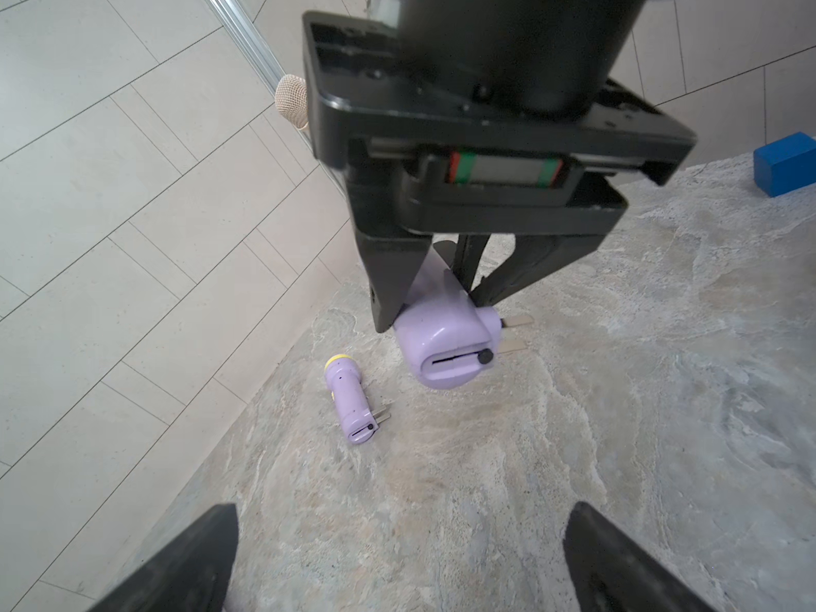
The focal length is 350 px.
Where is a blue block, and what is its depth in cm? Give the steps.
Position in the image: (788, 162)
Edges: (780, 139), (797, 188)
Size in pixels = √((797 − 780)² + (188 − 139)²) = 52 px
True size ≈ 4.0 cm
Depth = focal length × true size / size in pixels = 350 × 4.0 / 52 = 26.9 cm
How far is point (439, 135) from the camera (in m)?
0.078
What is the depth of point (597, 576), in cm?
7.4
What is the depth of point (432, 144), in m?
0.083
